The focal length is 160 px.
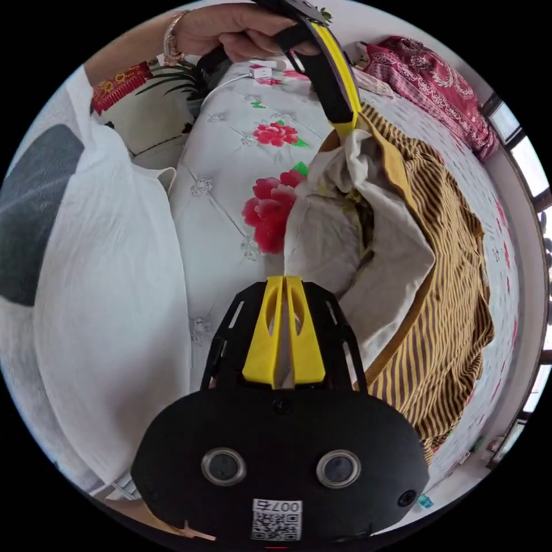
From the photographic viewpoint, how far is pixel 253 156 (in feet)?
0.562

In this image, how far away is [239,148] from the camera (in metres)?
0.171

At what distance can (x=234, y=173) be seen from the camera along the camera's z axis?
0.543 feet

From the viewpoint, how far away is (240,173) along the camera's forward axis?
0.546ft

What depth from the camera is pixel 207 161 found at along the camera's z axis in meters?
0.168
